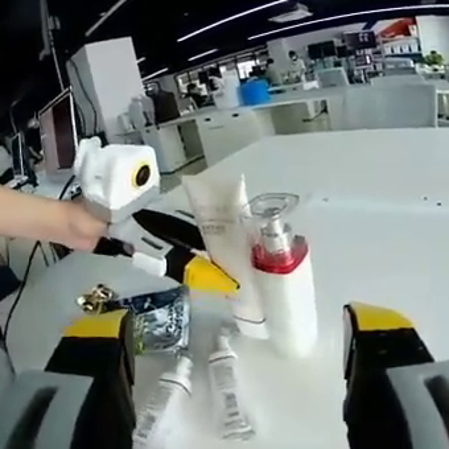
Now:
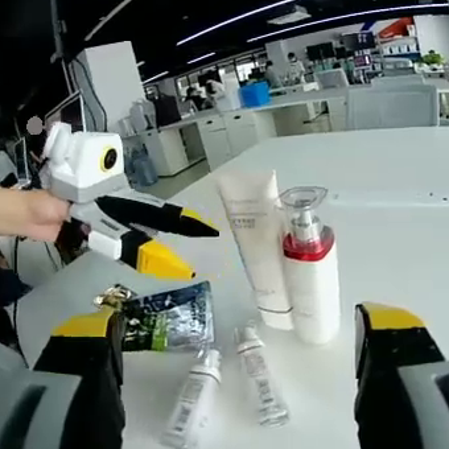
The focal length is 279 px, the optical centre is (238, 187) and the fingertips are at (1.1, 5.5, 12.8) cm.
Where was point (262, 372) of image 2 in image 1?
[230, 385]
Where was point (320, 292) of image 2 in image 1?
[292, 305]
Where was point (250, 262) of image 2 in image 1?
[222, 269]
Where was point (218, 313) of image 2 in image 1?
[195, 319]
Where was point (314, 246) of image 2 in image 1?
[284, 257]
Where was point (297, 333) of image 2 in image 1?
[272, 344]
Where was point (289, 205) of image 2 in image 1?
[257, 214]
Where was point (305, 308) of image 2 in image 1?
[278, 320]
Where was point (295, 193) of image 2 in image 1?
[264, 201]
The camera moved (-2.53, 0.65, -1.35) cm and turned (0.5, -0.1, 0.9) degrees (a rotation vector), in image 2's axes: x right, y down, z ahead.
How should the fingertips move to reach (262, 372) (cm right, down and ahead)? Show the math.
In image 1: (230, 385)
Lens distortion: too large to triangulate
Depth by eye ~ 20.7 cm
Right of the camera ~ 2.1 cm
Down from the camera ~ 16.5 cm
From the fingertips = (right, down, depth) - fingertips = (2.1, 16.5, 20.7) - (1.1, 5.5, 12.8) = (1.0, 11.0, 7.9) cm
Between the fingers? no
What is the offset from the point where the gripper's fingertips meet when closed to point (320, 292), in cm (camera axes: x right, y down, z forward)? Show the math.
In image 1: (292, 305)
Lens distortion: too large to triangulate
Depth by eye ~ 21.8 cm
Right of the camera ~ 7.0 cm
Down from the camera ~ 9.0 cm
From the fingertips = (right, down, depth) - fingertips = (7.0, 9.0, 21.8) - (1.1, 5.5, 12.8) = (5.9, 3.5, 9.0) cm
Between the fingers? no
